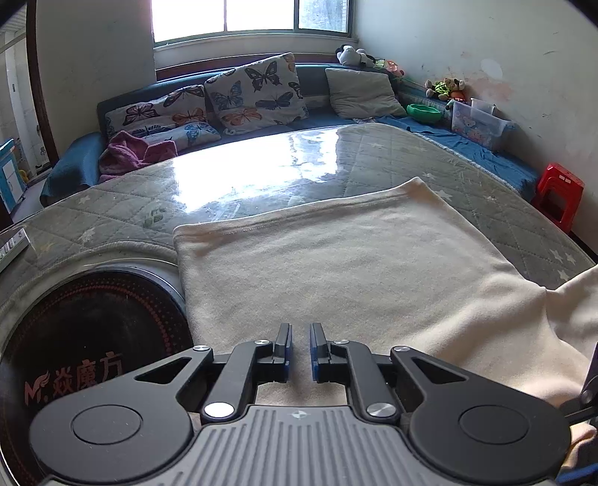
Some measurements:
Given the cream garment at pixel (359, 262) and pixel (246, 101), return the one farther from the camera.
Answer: Pixel (246, 101).
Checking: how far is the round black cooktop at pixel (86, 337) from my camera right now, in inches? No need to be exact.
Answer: Roughly 7 in.
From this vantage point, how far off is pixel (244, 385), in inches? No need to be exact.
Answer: Roughly 3 in.
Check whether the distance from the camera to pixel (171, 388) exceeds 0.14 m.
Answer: No.
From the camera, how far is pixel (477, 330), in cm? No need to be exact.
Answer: Roughly 17 cm.
